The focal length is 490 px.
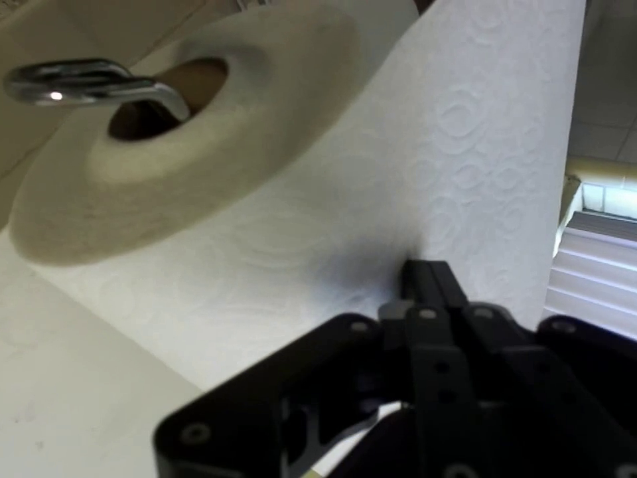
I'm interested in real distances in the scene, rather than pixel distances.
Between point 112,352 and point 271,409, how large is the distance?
0.189 meters

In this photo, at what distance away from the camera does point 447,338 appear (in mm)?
115

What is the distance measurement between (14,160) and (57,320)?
3.40 inches

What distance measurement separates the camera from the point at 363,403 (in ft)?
0.403

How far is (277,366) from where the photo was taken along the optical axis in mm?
104

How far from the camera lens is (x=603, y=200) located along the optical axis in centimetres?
50.7

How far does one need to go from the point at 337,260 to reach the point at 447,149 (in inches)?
1.98

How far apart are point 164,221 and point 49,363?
14.5 centimetres

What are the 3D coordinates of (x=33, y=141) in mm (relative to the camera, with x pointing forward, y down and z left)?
(259, -51, 148)

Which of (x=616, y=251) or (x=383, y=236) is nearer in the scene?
(x=383, y=236)

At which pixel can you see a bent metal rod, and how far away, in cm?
(87, 82), 12.9 cm

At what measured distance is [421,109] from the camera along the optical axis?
0.143 m

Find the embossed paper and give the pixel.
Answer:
[492,133]

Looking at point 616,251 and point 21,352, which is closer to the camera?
point 21,352

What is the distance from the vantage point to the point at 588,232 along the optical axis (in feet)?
1.477

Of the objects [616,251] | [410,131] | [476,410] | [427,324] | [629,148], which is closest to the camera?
[476,410]

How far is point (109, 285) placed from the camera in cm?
13.9

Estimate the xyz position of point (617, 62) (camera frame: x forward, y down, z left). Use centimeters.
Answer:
(56.0, -20.7, -35.1)

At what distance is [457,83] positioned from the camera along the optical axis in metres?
0.147
